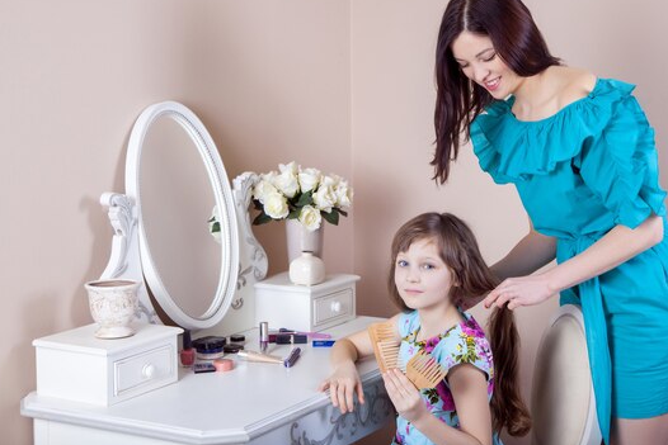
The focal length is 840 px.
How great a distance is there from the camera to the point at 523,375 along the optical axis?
9.35 ft

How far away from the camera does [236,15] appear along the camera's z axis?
2.49 meters

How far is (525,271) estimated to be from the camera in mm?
2135

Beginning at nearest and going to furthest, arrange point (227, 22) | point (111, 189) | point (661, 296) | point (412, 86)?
point (661, 296) → point (111, 189) → point (227, 22) → point (412, 86)

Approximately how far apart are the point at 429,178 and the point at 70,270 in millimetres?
1410

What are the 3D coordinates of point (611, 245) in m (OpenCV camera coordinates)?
(0.57, 0.05, 1.71)

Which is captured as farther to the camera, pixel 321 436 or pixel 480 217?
pixel 480 217

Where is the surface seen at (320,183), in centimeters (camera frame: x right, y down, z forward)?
(-4, -11, 237)

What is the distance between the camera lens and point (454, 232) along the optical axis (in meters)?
1.80

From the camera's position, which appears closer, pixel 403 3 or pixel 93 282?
pixel 93 282

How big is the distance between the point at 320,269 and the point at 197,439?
0.89 metres

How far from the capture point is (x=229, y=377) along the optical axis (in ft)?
6.22

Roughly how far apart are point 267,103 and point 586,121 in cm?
119

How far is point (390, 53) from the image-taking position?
9.94ft

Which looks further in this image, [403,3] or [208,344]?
[403,3]

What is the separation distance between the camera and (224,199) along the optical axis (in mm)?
2295

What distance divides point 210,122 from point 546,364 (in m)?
1.15

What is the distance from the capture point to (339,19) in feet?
9.93

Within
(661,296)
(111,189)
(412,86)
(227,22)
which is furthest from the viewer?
(412,86)

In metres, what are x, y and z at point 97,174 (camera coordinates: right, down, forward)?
(-0.57, -0.12, 2.03)

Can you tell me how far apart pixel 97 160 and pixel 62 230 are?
0.19 metres

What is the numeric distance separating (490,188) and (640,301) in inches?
43.7

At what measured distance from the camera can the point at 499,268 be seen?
2.10m
